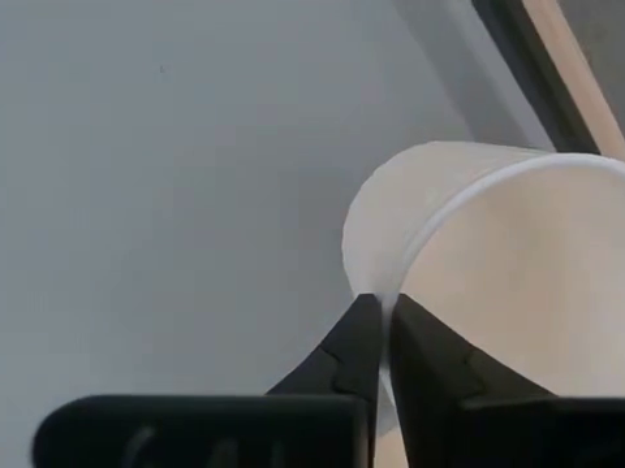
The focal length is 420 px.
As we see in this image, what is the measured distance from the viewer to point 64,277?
7.98 inches

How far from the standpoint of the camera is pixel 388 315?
0.307 ft

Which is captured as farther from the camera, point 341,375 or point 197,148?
point 197,148

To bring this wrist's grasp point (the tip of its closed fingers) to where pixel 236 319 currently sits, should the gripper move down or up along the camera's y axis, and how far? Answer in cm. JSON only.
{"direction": "down", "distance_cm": 2.2}

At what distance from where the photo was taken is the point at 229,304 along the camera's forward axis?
0.208 m

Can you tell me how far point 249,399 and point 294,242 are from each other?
0.167 meters

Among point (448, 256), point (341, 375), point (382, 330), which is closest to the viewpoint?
point (341, 375)

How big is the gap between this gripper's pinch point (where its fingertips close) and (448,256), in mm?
65

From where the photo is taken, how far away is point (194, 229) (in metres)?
0.200

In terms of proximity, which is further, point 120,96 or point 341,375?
point 120,96

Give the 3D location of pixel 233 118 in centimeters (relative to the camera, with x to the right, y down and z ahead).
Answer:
(-3.5, -5.1, 19.1)

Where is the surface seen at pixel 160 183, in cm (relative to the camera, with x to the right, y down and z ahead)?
(-6.8, -2.3, 19.6)

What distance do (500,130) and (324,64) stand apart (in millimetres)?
84

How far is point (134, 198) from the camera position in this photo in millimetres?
197

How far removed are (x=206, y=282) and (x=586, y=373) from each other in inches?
6.28

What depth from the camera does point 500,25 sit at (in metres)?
0.167

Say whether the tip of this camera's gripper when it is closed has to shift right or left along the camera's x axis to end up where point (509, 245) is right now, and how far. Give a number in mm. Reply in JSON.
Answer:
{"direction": "right", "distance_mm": 55}

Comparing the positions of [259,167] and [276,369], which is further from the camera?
[276,369]

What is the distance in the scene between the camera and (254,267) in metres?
0.205

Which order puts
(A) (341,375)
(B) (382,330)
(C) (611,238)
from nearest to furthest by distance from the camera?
(A) (341,375)
(B) (382,330)
(C) (611,238)

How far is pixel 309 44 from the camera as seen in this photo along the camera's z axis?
18.5cm

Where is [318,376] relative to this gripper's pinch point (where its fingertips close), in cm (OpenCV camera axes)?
(-1.7, 0.2, -4.4)

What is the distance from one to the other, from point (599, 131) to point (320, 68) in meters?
0.130

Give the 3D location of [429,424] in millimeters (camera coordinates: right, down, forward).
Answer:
(20, 32, 69)

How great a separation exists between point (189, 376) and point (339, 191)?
11.8 cm

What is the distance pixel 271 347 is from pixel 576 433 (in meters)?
0.189

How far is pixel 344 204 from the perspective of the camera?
0.657 feet
